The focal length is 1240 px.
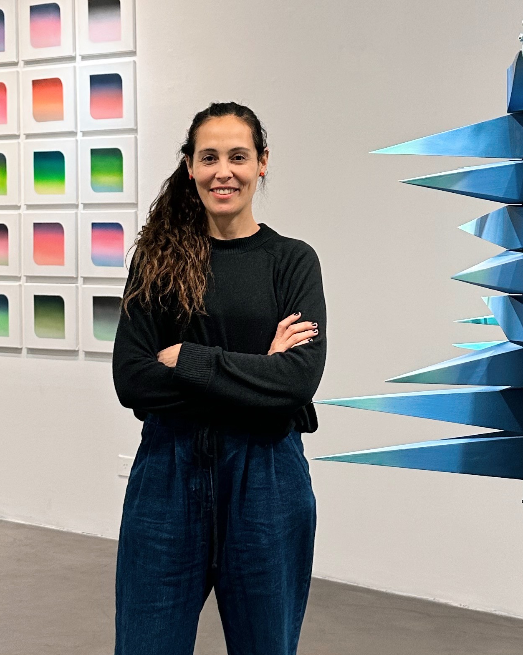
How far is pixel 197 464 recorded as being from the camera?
8.13 feet

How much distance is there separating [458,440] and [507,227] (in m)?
0.25

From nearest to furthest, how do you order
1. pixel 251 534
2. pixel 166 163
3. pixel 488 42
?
pixel 251 534
pixel 488 42
pixel 166 163

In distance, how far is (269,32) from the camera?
4.83 metres

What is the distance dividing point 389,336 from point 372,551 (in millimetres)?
820

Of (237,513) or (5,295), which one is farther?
(5,295)

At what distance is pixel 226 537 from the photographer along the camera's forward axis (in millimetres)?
2505

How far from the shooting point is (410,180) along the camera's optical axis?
129cm

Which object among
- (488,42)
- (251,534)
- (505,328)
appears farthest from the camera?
(488,42)

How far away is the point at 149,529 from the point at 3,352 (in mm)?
3474

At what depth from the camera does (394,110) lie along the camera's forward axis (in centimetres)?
458

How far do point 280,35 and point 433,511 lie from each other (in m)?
1.90

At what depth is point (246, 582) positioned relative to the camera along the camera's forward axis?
2.49 m

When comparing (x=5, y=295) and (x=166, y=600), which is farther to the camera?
(x=5, y=295)

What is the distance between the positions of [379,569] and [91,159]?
2124 millimetres

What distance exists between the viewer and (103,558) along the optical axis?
525 centimetres

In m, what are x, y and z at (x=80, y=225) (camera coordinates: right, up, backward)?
(-0.80, 0.46, -5.52)

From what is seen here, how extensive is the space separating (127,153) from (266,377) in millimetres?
3117

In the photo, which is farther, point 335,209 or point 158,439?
point 335,209

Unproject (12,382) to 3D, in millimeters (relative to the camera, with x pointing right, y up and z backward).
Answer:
(-1147, -247, -5787)

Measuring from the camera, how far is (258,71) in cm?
489

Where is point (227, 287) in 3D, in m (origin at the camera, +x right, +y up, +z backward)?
(-0.07, 0.08, -2.50)

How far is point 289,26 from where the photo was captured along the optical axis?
4.78 metres
